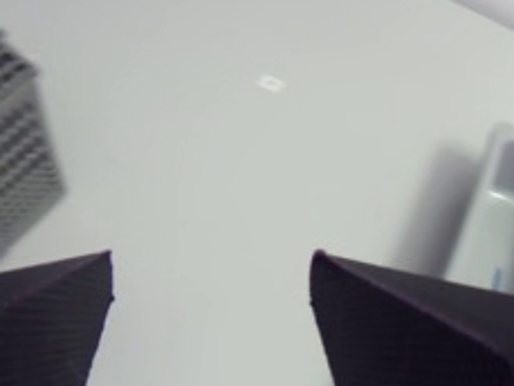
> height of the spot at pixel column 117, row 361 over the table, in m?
0.000m
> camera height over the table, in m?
0.302m
